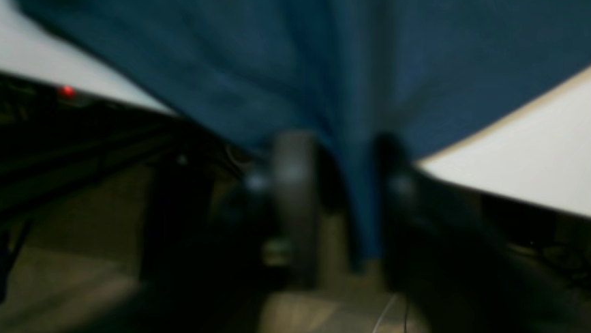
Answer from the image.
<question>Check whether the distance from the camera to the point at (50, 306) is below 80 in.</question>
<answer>Yes</answer>
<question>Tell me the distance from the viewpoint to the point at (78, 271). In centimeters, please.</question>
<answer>About 95.2 cm</answer>
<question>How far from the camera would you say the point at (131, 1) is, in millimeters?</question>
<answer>About 102 mm</answer>
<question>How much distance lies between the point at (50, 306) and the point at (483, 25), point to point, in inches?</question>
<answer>About 45.3 in</answer>
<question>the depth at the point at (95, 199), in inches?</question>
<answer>About 35.9 in</answer>
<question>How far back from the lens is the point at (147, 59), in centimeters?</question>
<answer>About 10.3 cm</answer>
